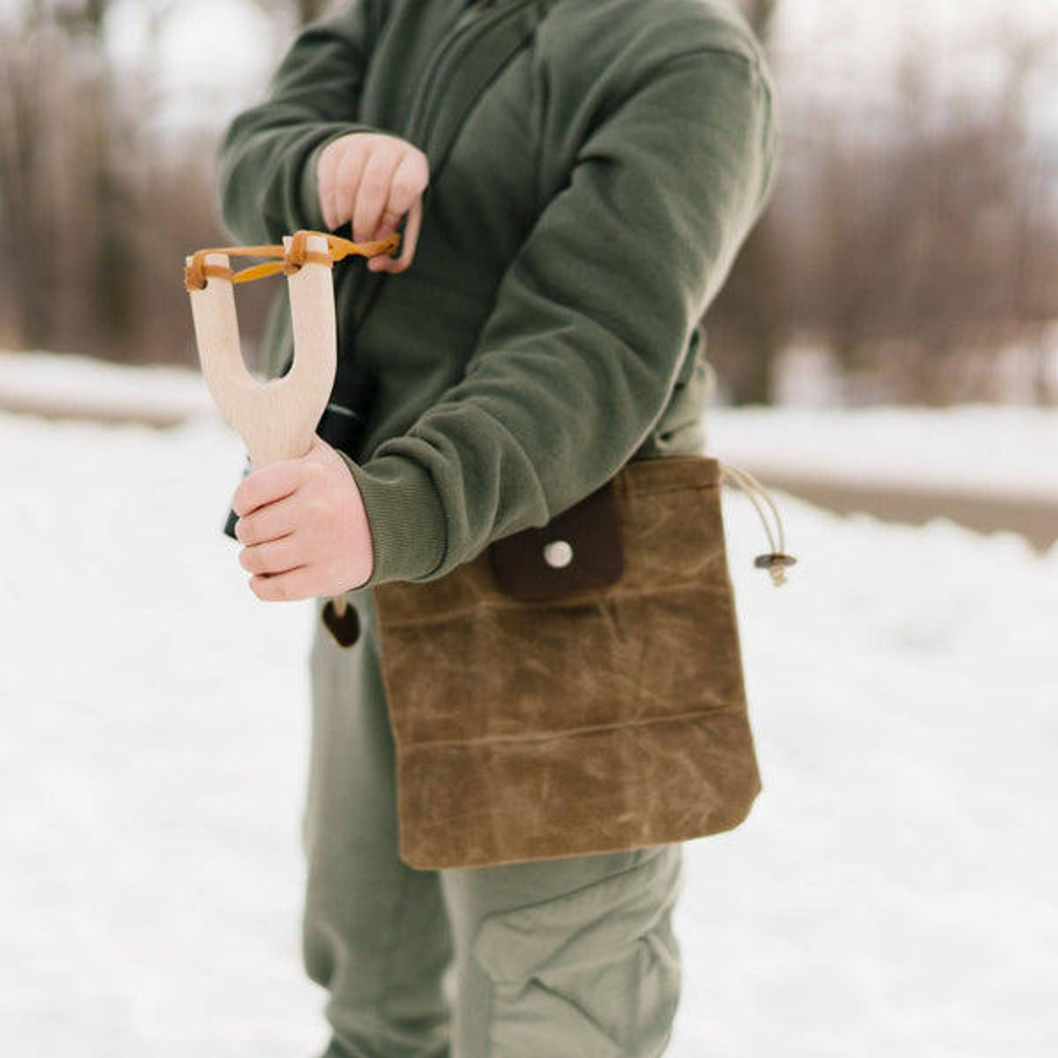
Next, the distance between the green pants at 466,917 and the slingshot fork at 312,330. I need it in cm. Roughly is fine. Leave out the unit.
42
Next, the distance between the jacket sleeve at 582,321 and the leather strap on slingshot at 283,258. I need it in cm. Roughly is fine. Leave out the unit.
17
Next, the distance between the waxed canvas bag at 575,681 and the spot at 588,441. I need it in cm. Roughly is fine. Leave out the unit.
16
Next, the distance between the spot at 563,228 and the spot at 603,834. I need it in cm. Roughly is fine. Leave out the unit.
35
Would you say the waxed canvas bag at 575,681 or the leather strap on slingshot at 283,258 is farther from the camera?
waxed canvas bag
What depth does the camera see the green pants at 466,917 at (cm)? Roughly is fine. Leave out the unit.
102
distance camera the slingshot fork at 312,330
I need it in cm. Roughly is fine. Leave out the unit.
78
